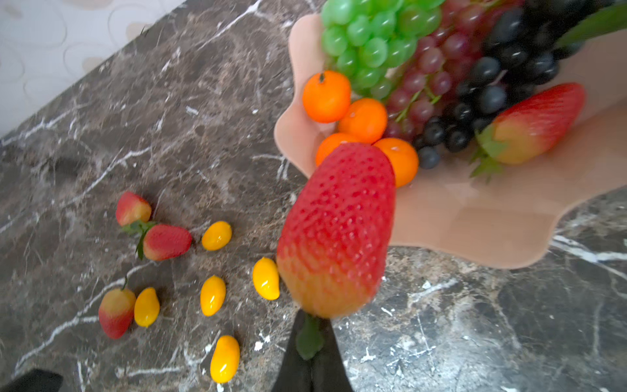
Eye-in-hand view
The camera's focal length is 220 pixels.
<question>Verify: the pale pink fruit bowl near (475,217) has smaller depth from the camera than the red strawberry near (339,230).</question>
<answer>No</answer>
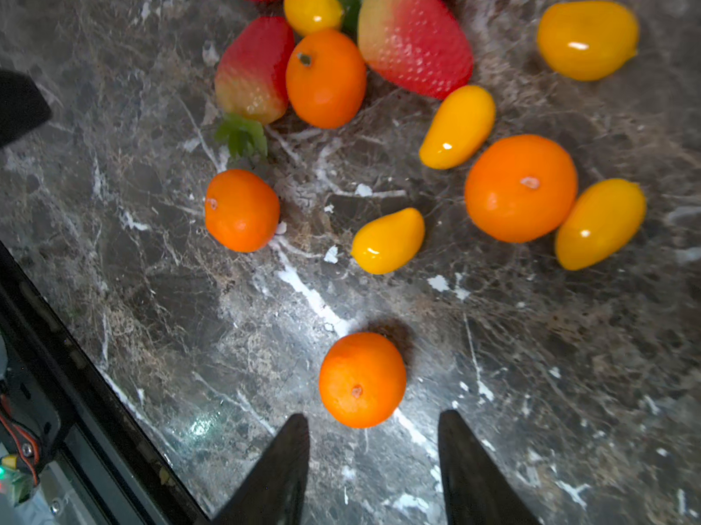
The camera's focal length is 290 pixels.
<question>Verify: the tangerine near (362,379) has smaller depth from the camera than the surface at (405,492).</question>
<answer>Yes</answer>
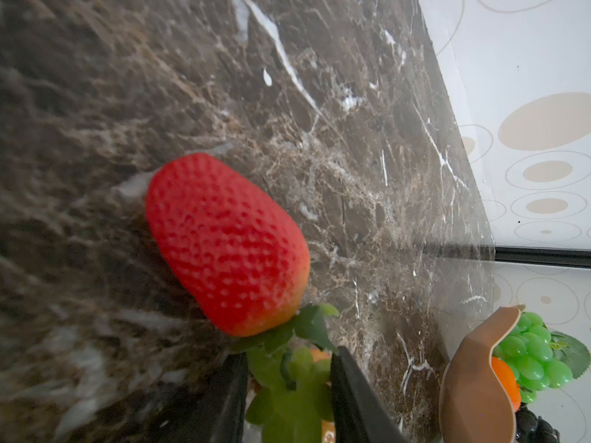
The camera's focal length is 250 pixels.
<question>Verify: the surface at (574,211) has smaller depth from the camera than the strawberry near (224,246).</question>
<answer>No</answer>
